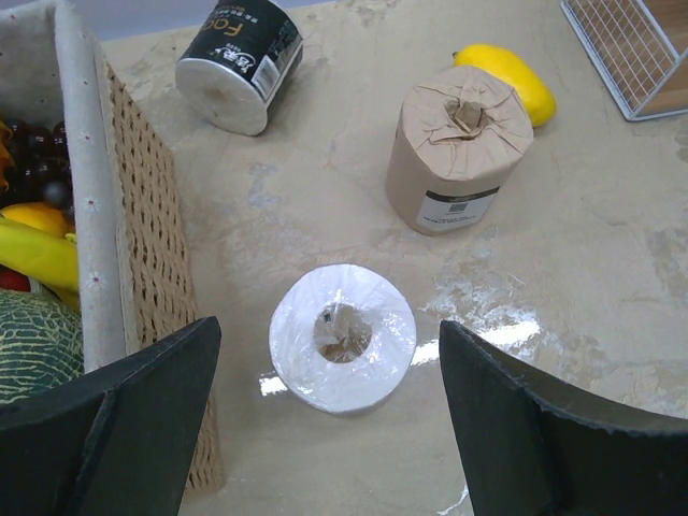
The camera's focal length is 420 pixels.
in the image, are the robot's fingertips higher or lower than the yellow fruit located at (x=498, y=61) Lower
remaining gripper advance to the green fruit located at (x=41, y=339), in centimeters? Roughly 2.6 centimeters
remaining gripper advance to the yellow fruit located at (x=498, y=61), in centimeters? Roughly 35.8 centimeters
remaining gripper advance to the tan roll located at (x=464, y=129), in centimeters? Roughly 22.7 centimeters
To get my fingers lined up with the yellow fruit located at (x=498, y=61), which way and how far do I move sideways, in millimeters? Right: 163 millimeters
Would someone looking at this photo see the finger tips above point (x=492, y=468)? Yes
